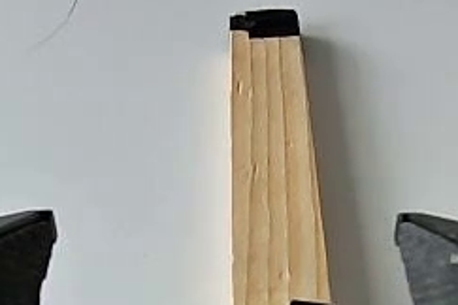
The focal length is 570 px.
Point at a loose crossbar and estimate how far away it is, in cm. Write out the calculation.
Location: (279, 192)
Edge pixels: (230, 199), (321, 199)
Size in pixels = 321 - 230 = 91 px
Actual size ≈ 2.4 cm
Depth = focal length * actual size / size in pixels = 570 * 2.4 / 91 = 15.0 cm
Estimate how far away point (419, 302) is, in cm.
8.9
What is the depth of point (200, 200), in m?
0.165
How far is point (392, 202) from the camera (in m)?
0.163
